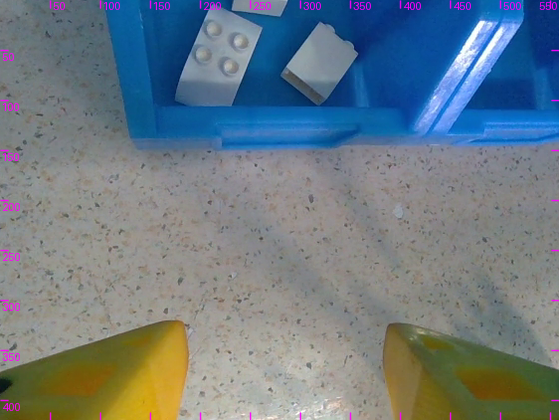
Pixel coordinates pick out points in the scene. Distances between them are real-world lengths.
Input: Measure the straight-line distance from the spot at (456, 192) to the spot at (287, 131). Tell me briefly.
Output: Estimated: 6.0 inches.
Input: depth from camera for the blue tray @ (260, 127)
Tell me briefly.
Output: Approximately 7.3 inches.
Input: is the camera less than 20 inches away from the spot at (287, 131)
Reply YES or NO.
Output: YES
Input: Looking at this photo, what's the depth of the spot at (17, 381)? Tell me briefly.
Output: About 2.5 inches from the camera.
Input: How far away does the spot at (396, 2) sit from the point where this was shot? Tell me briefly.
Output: Roughly 8.3 inches.
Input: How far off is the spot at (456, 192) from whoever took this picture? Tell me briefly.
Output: It's 10.9 inches away.
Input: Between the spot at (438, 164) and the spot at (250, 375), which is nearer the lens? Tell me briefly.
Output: The spot at (250, 375) is nearer.
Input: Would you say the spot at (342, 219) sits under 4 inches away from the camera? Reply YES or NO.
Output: NO
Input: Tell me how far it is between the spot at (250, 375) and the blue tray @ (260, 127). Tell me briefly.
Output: About 5.8 inches.
